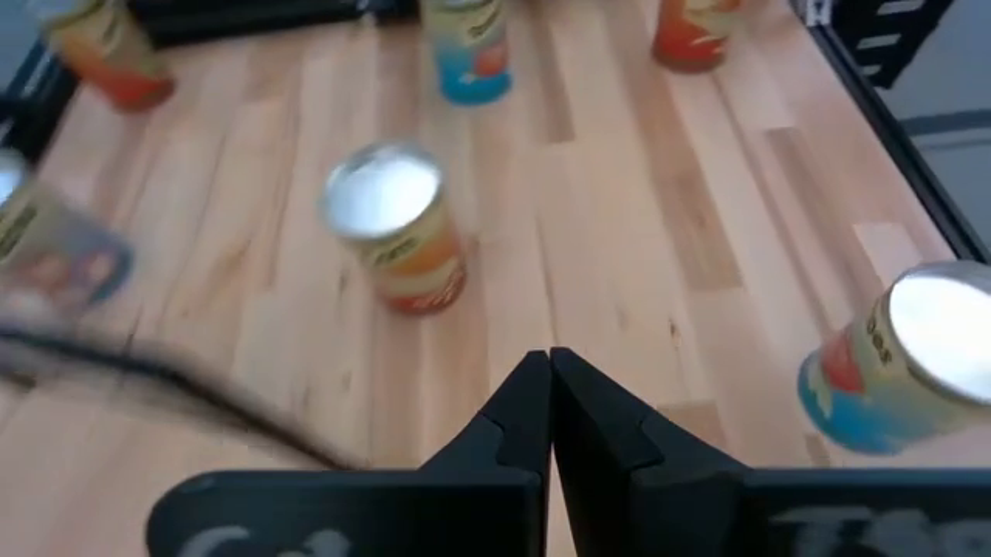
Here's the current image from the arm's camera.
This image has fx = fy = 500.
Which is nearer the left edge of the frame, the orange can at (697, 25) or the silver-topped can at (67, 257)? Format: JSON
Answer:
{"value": "the silver-topped can"}
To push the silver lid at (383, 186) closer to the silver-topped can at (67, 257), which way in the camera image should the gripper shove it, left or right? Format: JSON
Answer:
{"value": "left"}
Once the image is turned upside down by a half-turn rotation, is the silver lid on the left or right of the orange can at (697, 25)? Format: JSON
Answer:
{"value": "right"}
